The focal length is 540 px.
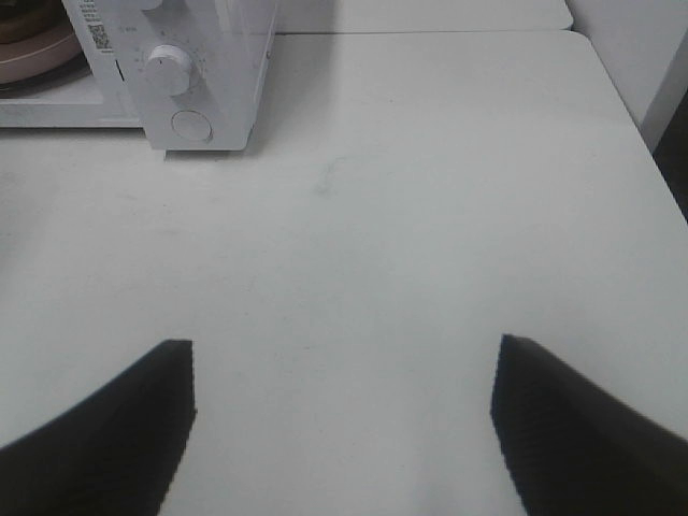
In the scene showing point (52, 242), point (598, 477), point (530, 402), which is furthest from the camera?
point (52, 242)

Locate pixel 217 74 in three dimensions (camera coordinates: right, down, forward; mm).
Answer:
(-107, -138, 459)

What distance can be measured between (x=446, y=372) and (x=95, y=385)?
25.1cm

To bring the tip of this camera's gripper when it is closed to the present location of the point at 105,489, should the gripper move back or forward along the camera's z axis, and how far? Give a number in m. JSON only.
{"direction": "back", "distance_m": 0.043}

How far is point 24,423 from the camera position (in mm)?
369

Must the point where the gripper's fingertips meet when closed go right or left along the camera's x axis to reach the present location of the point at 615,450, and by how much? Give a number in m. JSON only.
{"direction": "right", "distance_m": 0.037}

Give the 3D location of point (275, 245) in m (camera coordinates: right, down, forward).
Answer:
(-0.059, 0.007, 0.466)

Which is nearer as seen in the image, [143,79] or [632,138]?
[143,79]

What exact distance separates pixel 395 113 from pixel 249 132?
0.160 meters

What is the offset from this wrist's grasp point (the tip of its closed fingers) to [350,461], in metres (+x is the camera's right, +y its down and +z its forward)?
(0.004, 0.114, 0.227)

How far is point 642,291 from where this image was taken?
430 mm

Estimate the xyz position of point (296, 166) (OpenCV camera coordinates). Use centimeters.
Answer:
(-4.7, -7.1, 53.2)

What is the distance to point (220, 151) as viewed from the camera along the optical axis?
54.8 cm

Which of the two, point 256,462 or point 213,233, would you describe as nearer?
point 256,462

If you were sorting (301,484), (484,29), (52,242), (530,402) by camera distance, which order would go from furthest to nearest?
(484,29) → (52,242) → (301,484) → (530,402)

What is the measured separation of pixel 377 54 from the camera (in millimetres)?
662

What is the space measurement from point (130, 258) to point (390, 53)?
39.8 centimetres

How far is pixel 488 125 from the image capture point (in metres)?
0.570

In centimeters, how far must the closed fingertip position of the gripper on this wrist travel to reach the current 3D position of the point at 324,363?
27.9

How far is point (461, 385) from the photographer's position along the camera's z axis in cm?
38.0

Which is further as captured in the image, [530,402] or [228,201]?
[228,201]

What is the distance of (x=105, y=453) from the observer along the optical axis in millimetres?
78

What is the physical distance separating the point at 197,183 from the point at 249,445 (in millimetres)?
262

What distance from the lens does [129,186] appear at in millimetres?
518

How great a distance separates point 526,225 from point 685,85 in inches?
9.22

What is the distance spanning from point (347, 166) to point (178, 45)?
7.33 inches

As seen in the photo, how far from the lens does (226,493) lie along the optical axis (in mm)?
338
